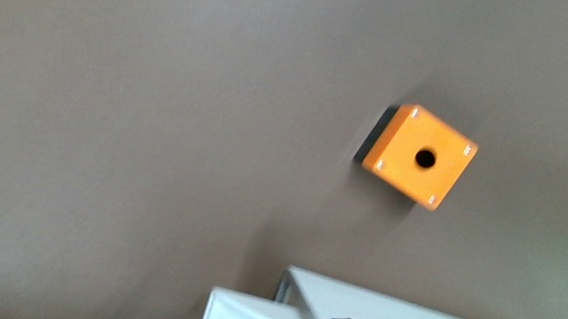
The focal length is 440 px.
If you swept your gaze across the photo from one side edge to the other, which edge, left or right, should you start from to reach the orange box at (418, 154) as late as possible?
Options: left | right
left

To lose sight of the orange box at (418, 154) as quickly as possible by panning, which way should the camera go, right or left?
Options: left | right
left

